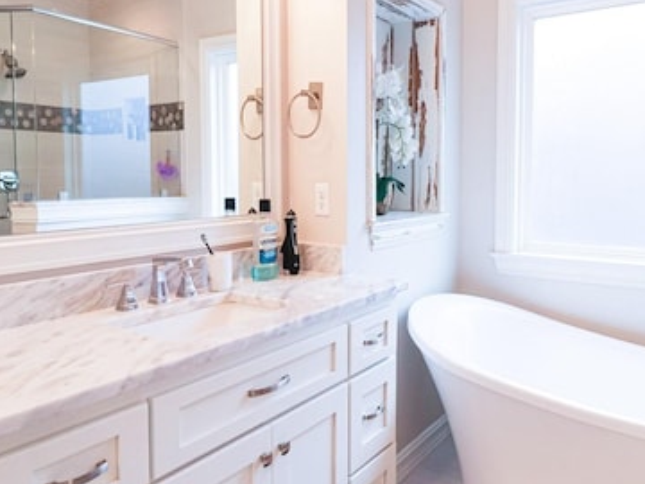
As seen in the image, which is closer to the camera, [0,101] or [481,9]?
[0,101]

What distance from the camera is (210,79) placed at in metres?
1.85

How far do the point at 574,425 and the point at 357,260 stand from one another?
925 mm

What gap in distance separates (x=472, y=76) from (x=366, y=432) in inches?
71.1

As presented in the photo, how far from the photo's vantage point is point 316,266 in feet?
6.56

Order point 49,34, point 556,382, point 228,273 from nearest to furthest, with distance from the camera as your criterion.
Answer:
point 49,34 → point 228,273 → point 556,382

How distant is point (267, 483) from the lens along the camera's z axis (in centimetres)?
132

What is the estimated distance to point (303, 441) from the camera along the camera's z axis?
4.66 ft

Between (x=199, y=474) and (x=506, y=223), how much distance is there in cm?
189

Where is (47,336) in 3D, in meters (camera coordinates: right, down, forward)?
(-0.61, 0.21, 1.29)

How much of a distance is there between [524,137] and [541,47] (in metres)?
0.45

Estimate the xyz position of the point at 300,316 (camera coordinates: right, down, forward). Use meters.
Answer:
(-0.05, 0.19, 1.37)

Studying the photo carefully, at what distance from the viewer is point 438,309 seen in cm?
227

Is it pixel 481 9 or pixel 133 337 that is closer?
pixel 133 337

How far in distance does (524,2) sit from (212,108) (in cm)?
160

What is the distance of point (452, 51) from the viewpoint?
251 centimetres

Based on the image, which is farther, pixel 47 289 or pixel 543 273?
pixel 543 273

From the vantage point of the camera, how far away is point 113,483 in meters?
1.02

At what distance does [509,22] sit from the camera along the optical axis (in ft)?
7.95

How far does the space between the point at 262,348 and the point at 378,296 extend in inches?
19.6

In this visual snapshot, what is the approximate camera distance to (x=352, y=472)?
1.61m

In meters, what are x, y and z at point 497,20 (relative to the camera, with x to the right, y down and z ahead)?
(0.86, -1.09, 2.46)

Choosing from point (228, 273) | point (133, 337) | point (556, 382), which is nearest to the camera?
point (133, 337)
